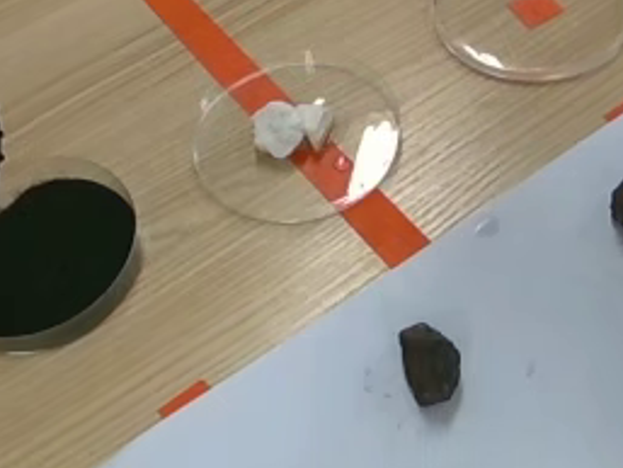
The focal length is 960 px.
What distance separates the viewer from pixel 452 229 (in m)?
0.381

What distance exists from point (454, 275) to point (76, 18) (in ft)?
0.789

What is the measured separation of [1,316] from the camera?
1.225 feet

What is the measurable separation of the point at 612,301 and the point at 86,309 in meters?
0.197

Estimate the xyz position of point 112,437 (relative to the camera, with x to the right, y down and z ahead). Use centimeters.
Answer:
(-7.0, 7.1, 34.5)

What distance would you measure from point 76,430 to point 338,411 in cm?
9.4

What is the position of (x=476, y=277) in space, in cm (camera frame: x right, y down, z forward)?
(6.2, 1.6, 36.7)

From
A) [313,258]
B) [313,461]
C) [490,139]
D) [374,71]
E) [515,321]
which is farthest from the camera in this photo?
[374,71]

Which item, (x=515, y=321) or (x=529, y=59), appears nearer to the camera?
(x=515, y=321)

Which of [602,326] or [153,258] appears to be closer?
[602,326]

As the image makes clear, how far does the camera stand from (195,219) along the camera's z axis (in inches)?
15.59

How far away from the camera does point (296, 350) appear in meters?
0.357

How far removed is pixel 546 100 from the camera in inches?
16.27

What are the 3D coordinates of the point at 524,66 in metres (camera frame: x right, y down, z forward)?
(0.095, -0.075, 0.425)

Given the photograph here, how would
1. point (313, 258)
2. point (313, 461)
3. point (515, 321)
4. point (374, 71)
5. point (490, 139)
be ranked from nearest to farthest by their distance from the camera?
point (313, 461)
point (515, 321)
point (313, 258)
point (490, 139)
point (374, 71)

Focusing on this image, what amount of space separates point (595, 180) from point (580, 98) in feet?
0.148

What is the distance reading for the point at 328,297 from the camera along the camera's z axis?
1.211 ft

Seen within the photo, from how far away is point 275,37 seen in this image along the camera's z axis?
1.485 feet

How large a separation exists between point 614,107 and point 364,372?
161mm

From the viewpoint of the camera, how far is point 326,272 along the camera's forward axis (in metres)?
0.375

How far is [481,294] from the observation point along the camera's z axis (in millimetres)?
362

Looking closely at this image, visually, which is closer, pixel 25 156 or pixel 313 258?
pixel 313 258

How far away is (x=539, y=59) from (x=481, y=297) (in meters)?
0.127
